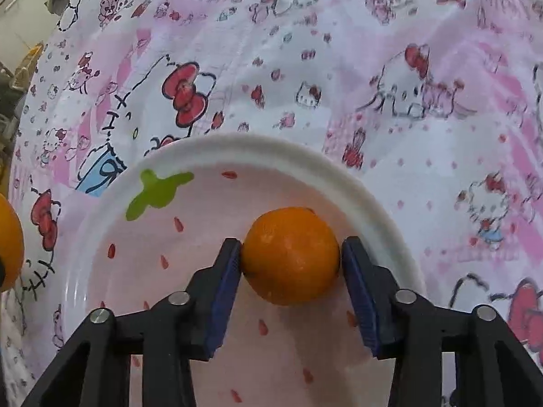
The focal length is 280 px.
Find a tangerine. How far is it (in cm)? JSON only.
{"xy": [291, 252], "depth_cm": 10.5}
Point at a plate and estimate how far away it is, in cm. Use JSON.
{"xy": [294, 387], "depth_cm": 10.9}
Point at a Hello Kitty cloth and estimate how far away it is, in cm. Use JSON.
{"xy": [488, 80], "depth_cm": 14.6}
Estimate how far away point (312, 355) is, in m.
0.116
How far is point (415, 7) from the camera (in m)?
0.186
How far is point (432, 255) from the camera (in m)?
0.118
